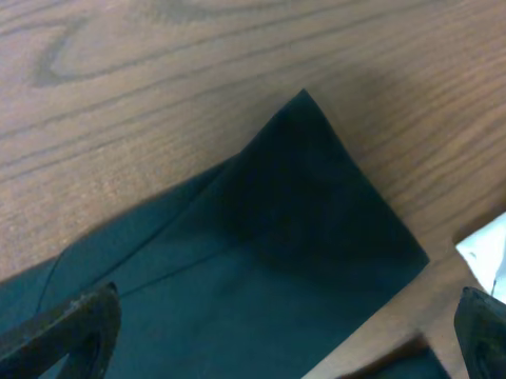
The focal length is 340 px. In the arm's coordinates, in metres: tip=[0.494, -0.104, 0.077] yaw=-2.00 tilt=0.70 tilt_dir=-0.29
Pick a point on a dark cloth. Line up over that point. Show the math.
Dark cloth: at (256, 261)
Going straight down, the gripper lands at: (306, 298)
Gap right in the image ≈ -0.027 m
Gap up in the image ≈ 0.018 m
Image right, in the arm's axes = (cos(yaw), sin(yaw)) = (cos(-2.00), sin(-2.00)) = (-0.416, -0.909)
Image up, in the arm's axes = (-sin(yaw), cos(yaw)) = (0.909, -0.416)
Move = gap right × image right + gap up × image up = -0.027 × (-0.416, -0.909) + 0.018 × (0.909, -0.416) = (0.028, 0.017) m
Goal = tip + move = (0.494, -0.104) + (0.028, 0.017) = (0.522, -0.087) m
Distance to move = √(0.028² + 0.017²) = 0.033 m
Lined up to begin with (within 0.02 m)? 0.033 ≥ 0.02, so no
